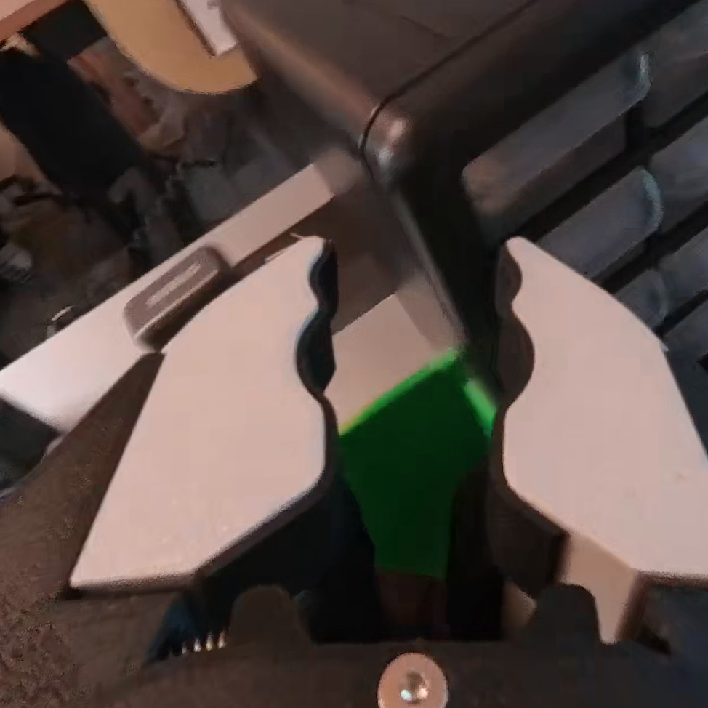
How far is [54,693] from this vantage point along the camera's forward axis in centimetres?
6.0

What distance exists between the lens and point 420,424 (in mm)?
231

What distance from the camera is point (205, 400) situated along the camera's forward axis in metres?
0.09

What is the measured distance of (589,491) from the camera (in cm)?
7.0

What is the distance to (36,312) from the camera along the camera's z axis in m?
2.03

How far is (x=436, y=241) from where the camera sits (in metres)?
0.14

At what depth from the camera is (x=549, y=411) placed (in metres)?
0.08

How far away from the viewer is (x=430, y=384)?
22.1 centimetres

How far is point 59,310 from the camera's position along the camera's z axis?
1.97 metres
